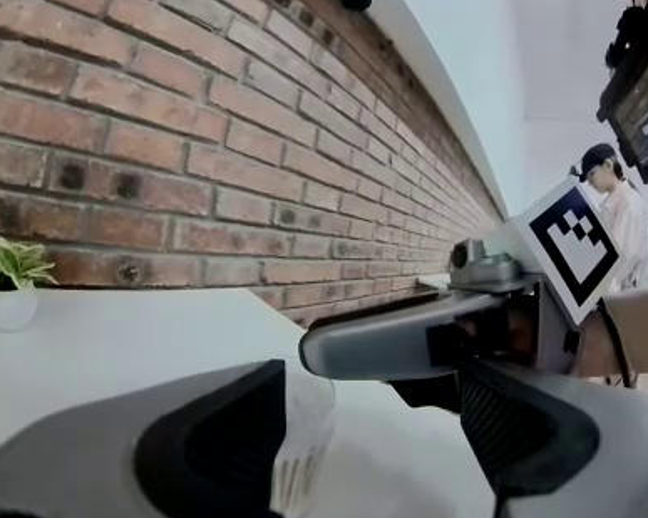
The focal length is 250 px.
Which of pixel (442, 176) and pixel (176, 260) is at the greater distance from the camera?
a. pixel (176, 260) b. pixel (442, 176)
b
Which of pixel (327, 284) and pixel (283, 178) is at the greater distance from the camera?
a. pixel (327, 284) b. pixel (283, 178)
a
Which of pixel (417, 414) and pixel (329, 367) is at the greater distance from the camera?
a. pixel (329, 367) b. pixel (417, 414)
b
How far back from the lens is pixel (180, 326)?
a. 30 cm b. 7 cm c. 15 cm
a
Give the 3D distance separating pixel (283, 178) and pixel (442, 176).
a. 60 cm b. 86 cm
b
